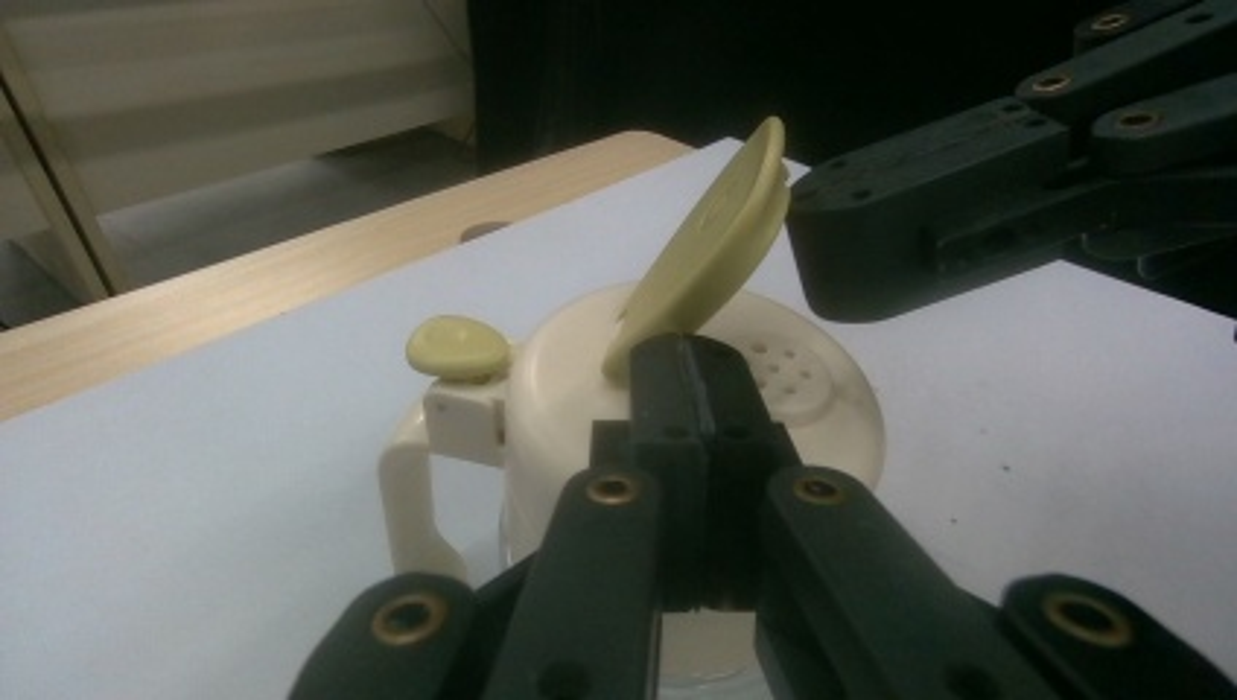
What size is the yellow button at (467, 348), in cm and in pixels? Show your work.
True size ≈ 2.2 cm
Edge pixels: (406, 348), (509, 348)
Apparent size = 509 - 406 = 103 px
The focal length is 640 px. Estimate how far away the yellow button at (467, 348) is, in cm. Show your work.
Depth = focal length · true size / apparent size = 640 · 2.2 / 103 = 13.7 cm
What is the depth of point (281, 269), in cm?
38.5
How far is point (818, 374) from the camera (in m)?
0.125
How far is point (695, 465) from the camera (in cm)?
7.5
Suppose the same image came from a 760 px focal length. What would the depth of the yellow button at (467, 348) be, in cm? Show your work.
Depth = focal length · true size / apparent size = 760 · 2.2 / 103 = 16.2 cm
